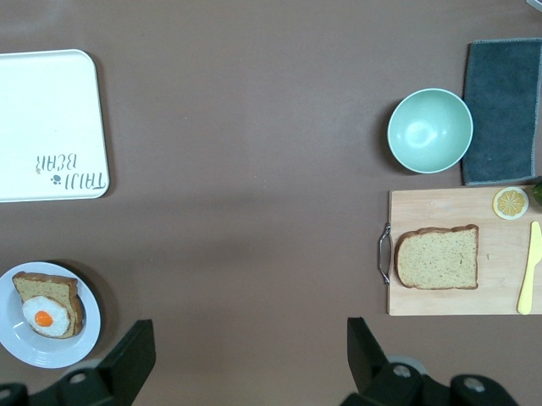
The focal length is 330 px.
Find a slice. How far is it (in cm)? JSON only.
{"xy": [435, 258], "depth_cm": 58.4}
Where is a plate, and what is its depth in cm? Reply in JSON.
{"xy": [40, 351], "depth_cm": 64.7}
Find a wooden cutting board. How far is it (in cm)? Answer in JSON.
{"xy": [441, 207], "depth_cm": 57.8}
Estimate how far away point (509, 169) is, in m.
0.57
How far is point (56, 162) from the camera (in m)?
0.61
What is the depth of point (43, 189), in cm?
62.3
